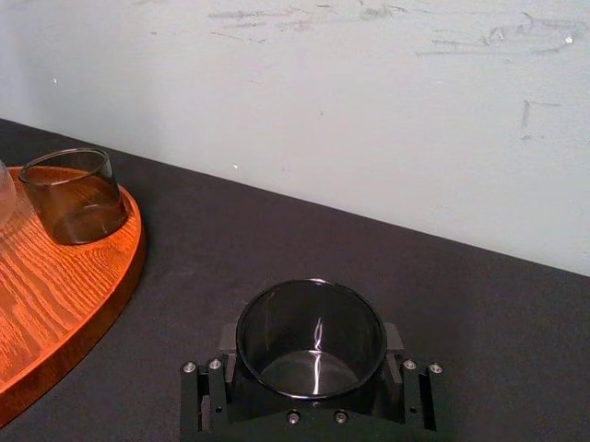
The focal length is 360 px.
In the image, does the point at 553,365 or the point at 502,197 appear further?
the point at 502,197

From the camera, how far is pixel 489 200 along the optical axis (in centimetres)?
29.5

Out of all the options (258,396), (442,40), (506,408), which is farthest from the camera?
(442,40)

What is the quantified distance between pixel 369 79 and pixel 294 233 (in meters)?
0.144

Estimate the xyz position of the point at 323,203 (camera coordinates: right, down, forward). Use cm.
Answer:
(2.7, -2.4, 37.5)

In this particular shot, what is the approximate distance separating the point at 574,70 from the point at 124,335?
0.337 m

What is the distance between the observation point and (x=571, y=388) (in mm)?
204

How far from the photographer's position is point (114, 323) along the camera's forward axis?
0.245 metres

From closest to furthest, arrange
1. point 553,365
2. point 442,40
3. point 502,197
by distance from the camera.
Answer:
point 553,365
point 442,40
point 502,197

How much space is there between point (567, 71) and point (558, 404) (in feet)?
0.665

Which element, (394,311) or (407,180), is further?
(407,180)

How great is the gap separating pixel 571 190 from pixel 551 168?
0.070 feet

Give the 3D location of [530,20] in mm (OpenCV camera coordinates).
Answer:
(148, -131, 228)

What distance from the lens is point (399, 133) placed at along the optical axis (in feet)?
0.993

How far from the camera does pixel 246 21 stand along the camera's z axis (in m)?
0.318

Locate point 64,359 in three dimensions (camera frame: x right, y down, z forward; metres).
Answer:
(-0.136, 0.078, 0.210)

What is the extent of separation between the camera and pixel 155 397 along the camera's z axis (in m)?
0.201

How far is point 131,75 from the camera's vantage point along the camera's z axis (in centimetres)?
41.7

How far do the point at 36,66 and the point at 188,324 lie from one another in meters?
0.477

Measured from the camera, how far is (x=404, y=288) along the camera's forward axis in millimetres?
271

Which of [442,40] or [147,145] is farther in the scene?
[147,145]

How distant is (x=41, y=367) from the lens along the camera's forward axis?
198 mm

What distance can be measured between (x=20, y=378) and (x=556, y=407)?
0.285m
